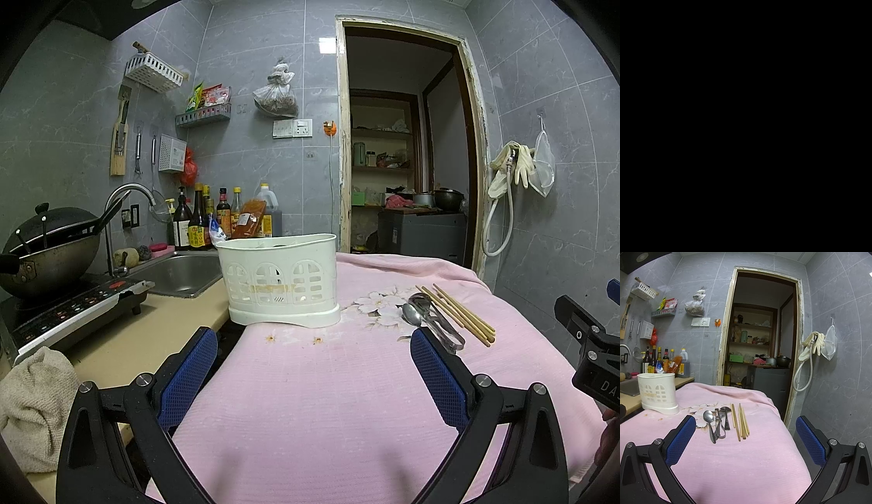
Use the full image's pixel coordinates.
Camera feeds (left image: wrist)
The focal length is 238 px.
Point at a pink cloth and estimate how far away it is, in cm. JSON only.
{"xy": [311, 387], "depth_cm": 21.5}
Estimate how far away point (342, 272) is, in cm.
56.9
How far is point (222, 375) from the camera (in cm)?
22.9
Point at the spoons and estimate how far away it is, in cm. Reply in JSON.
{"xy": [427, 315], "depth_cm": 35.4}
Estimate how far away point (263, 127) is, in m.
0.921
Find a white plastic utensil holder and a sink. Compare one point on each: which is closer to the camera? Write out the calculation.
White plastic utensil holder: pixel (279, 282), depth ≈ 32.9 cm
Sink: pixel (176, 272), depth ≈ 78.9 cm
Compare the depths: 32.9 < 78.9
Closer: white plastic utensil holder
